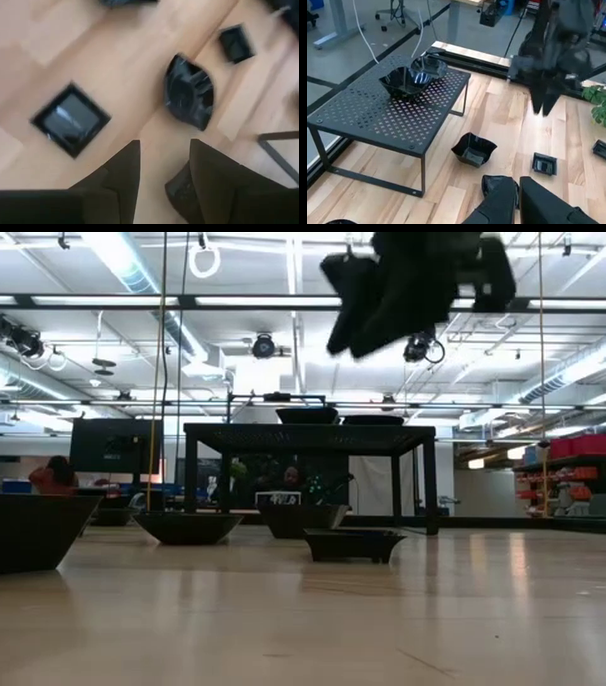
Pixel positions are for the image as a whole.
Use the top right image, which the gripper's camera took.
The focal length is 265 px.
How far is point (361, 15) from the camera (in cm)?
311.5
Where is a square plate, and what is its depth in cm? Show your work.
Pixel: (545, 165)
Opposite edges: (532, 161), (556, 167)
Size in pixels = sqrt((556 - 532)^2 + (167 - 161)^2) = 25 px
True size ≈ 6.1 cm
Depth = focal length * true size / size in pixels = 265 * 6.1 / 25 = 64.7 cm
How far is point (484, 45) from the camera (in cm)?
311.8
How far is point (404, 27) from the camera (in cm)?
309.6
